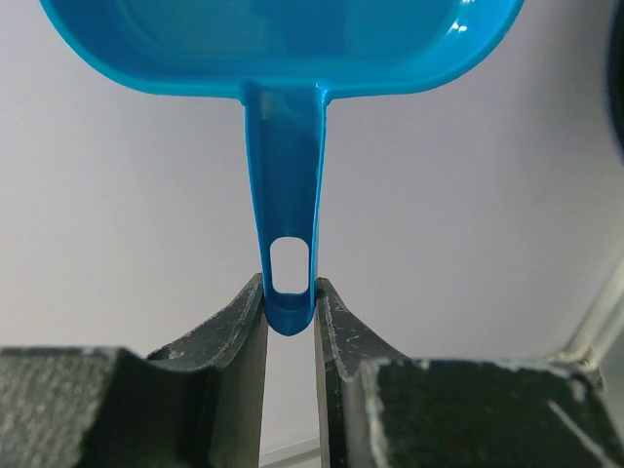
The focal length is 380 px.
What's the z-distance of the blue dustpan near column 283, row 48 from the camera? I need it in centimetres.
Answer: 10.0 cm
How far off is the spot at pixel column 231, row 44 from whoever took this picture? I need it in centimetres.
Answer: 9.8 cm
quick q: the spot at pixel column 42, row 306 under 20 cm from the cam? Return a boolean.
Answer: False
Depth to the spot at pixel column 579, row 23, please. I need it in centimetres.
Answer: 24.9 cm
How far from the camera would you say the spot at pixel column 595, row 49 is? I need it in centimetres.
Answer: 26.4 cm
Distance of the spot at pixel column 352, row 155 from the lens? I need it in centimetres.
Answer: 25.6 cm
